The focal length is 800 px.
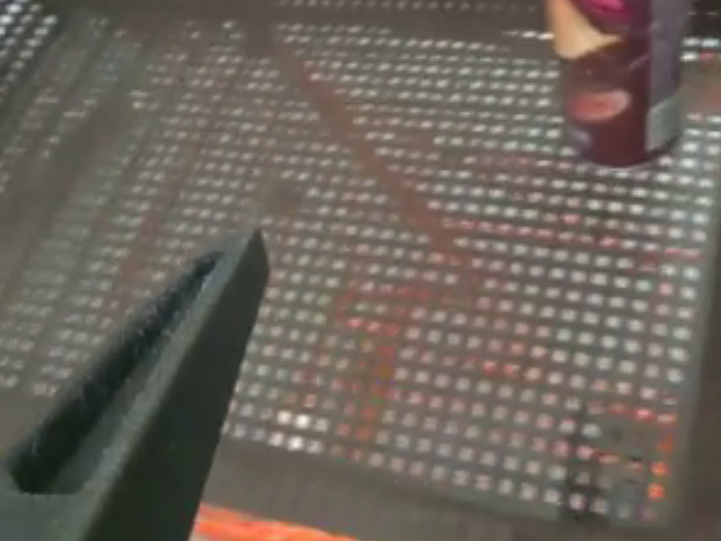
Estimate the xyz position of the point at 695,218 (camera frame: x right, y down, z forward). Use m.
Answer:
(0.167, -0.027, 0.378)

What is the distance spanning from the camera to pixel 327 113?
1.617ft

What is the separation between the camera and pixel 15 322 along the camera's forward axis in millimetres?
482

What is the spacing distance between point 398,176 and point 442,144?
3.1cm

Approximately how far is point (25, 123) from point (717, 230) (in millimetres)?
432

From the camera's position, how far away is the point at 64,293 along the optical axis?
48.2cm

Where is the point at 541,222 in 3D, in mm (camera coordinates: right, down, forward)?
(95, -25, 408)

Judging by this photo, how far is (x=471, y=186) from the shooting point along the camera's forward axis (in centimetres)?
43.4

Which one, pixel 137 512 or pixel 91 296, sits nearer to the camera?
pixel 137 512

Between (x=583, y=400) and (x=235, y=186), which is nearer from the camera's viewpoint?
(x=583, y=400)

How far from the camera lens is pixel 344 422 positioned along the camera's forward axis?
38.8 cm

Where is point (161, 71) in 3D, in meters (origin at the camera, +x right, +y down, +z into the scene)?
(-0.125, -0.128, 0.554)

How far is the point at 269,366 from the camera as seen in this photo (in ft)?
1.374

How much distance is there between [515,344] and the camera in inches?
14.94

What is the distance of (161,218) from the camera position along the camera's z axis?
490 mm

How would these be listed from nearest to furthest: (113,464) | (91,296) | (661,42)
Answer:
(113,464) → (661,42) → (91,296)

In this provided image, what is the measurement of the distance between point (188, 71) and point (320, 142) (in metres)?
0.119

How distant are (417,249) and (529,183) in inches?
2.74

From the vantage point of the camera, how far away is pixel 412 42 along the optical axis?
19.70 inches

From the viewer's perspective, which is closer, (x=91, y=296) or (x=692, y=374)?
(x=692, y=374)

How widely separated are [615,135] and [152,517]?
13.08 inches

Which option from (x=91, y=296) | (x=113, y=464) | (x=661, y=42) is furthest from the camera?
(x=91, y=296)

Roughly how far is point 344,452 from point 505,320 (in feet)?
0.326
